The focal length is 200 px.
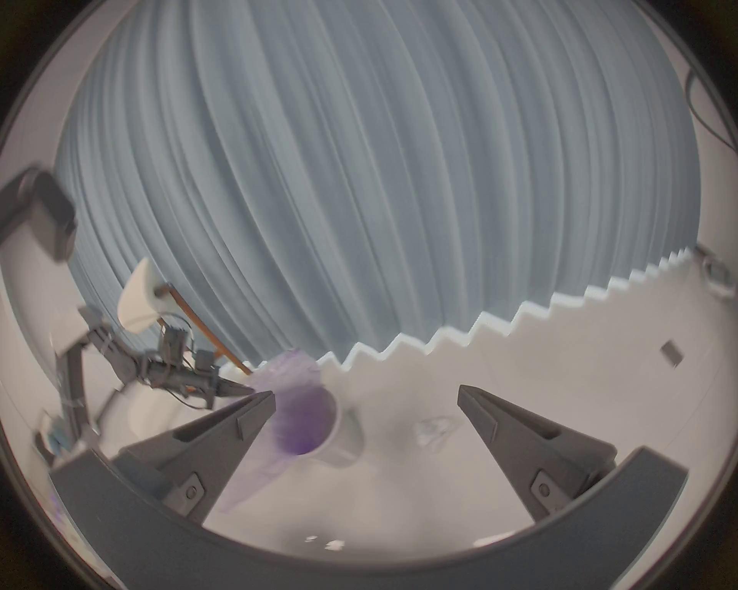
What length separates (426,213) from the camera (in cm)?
59.8

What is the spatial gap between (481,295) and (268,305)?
882 millimetres

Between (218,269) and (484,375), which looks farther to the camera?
(218,269)

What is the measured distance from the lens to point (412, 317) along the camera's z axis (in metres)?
0.780

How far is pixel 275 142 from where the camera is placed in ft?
1.673

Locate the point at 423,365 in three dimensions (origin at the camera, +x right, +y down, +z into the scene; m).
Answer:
(0.220, 0.277, 0.765)

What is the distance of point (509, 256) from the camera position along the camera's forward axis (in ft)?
1.950

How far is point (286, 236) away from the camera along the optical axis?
2.150 ft

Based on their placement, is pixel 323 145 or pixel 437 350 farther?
pixel 437 350

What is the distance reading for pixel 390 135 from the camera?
19.00 inches

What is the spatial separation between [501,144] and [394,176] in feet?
1.081

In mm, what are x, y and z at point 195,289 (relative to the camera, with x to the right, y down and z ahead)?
(-822, -34, 762)

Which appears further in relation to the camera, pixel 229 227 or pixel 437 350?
pixel 437 350

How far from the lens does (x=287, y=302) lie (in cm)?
80.9

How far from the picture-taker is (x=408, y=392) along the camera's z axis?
690 millimetres

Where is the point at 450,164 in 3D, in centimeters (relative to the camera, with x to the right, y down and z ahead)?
(23.6, -38.1, 48.5)

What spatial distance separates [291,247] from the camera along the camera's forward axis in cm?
67.7

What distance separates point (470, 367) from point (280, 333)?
810mm

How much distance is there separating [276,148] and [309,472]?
3.598ft

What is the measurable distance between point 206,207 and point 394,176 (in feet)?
2.152

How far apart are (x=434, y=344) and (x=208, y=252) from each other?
3.448ft
